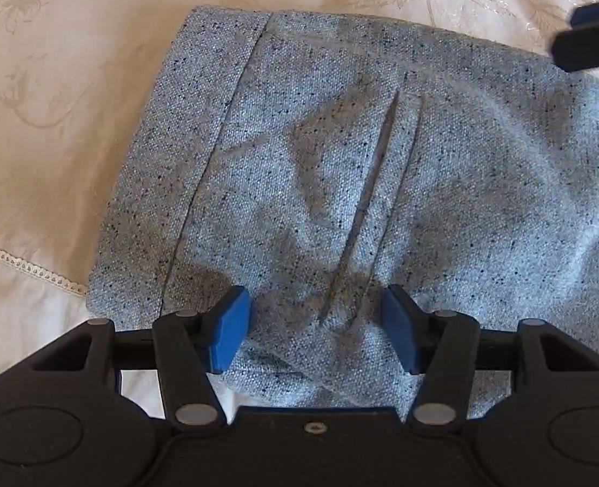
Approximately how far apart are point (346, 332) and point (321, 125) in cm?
8.0

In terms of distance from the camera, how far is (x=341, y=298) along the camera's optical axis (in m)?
0.144

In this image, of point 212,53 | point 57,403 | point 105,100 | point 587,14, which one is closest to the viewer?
point 57,403

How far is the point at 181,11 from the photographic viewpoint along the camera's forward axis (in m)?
0.214

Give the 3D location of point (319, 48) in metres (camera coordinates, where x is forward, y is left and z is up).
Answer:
(0.161, -0.008, 0.085)

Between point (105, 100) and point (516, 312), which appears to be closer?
point (516, 312)

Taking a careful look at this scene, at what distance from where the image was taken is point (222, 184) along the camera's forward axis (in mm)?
155

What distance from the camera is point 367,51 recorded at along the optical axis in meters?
0.158

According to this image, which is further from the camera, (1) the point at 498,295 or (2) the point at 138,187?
(2) the point at 138,187

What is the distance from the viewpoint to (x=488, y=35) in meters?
0.210

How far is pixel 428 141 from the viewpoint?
146 millimetres

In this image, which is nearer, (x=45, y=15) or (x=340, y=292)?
(x=340, y=292)

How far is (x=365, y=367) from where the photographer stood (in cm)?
14.1

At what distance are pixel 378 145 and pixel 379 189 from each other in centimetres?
1.7

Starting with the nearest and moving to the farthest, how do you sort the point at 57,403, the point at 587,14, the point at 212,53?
the point at 57,403 → the point at 587,14 → the point at 212,53

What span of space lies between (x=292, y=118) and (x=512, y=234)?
0.099 meters

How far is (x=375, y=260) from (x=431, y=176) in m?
0.038

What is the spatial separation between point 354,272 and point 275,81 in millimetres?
86

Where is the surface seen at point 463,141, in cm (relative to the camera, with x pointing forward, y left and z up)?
(14.4, -6.4, 3.9)

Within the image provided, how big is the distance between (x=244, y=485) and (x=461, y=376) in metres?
0.046

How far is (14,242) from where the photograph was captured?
184mm

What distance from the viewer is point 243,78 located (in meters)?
0.165

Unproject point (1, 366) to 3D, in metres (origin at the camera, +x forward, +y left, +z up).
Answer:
(0.167, 0.162, -0.071)
